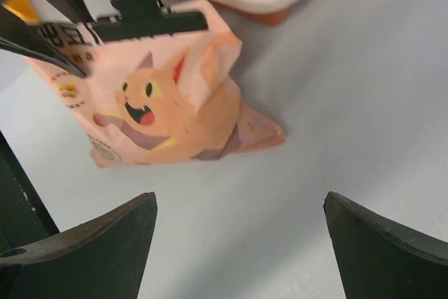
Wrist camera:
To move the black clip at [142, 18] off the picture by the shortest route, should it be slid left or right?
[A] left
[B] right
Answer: A
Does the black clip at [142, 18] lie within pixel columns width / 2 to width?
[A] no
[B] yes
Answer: A
